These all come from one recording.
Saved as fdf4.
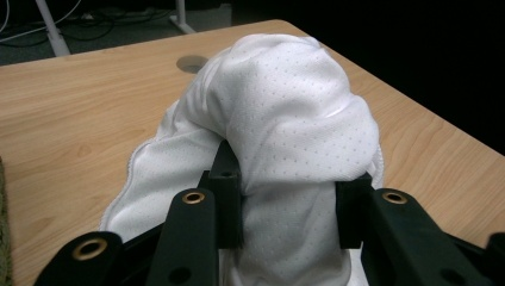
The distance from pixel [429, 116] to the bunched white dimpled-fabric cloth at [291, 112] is thirty-eight centimetres.
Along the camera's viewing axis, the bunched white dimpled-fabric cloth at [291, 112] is eight centimetres out.
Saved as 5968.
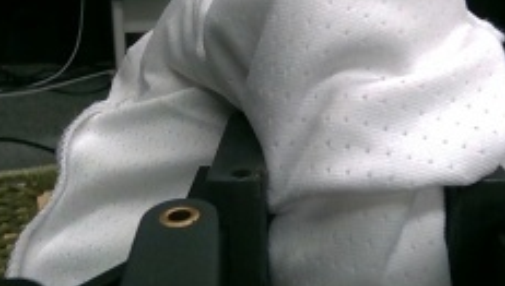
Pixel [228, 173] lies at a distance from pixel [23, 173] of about twenty-nine centimetres.
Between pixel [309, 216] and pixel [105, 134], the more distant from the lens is pixel [105, 134].
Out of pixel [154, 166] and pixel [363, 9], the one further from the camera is pixel [154, 166].
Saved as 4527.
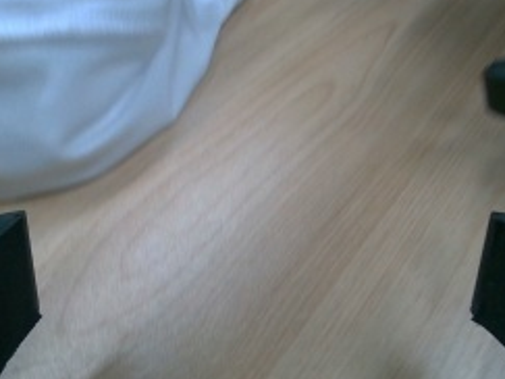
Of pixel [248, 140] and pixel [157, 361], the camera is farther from pixel [248, 140].
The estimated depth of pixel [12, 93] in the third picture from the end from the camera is twenty-eight centimetres.
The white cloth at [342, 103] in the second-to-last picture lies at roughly eight centimetres from the camera.
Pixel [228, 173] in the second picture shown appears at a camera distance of eight centimetres.
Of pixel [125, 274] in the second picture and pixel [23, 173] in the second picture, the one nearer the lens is pixel [125, 274] in the second picture.
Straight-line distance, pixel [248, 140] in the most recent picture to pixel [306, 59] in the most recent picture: five centimetres.
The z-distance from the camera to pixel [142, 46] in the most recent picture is fourteen centimetres.
